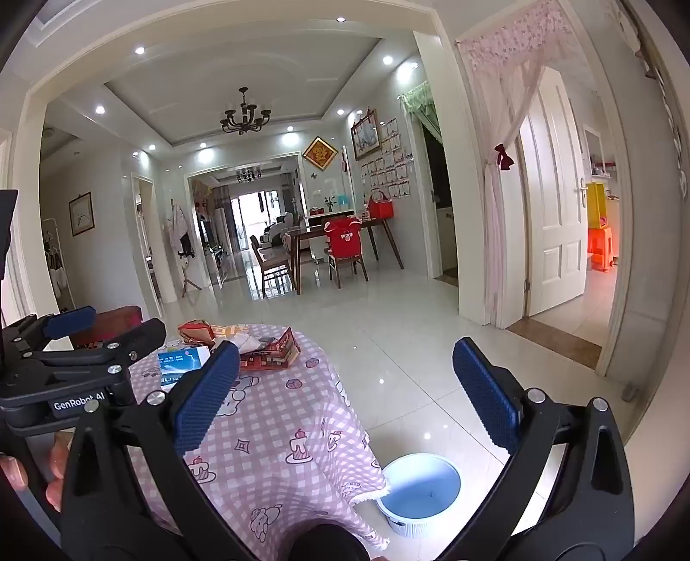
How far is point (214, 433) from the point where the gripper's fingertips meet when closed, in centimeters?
32.8

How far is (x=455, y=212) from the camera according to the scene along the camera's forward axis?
1.765 metres

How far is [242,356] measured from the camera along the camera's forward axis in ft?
1.500

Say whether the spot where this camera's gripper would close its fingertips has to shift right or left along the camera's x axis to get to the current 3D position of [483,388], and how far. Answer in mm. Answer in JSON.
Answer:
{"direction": "right", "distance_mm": 51}

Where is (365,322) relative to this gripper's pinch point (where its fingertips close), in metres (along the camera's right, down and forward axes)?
(0.160, 0.422, 2.042)

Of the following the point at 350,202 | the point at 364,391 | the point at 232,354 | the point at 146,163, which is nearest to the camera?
the point at 232,354

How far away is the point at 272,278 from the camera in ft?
12.071

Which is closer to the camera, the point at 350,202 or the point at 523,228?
the point at 523,228

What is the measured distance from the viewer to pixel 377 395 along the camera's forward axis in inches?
49.95

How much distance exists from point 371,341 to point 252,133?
394.2 centimetres

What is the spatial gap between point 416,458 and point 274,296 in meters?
2.877

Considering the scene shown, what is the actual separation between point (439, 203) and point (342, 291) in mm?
1498

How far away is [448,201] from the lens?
284.8cm

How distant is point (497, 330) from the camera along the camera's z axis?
5.278 feet

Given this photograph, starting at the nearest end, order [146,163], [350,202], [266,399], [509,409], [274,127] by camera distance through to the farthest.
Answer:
[509,409], [266,399], [146,163], [274,127], [350,202]

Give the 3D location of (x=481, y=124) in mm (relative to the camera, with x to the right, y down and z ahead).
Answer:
(833, -876, 1328)

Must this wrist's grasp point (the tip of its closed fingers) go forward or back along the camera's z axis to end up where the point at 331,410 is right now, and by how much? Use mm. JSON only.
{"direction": "forward", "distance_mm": 245}

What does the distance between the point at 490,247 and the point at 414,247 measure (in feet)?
5.290

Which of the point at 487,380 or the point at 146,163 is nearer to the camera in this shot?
the point at 487,380

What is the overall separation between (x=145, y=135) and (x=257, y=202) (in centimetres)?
276.1

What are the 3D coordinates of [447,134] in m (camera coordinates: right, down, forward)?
(0.702, -0.915, 1.598)

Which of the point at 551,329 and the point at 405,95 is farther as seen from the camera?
the point at 405,95

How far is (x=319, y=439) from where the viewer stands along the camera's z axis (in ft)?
1.032

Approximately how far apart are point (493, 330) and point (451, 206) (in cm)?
177.5

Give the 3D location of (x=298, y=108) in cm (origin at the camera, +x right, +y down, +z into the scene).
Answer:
(-75.5, -247.0, 361.6)

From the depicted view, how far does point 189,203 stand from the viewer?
4007mm

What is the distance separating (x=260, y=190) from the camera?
5.040 m
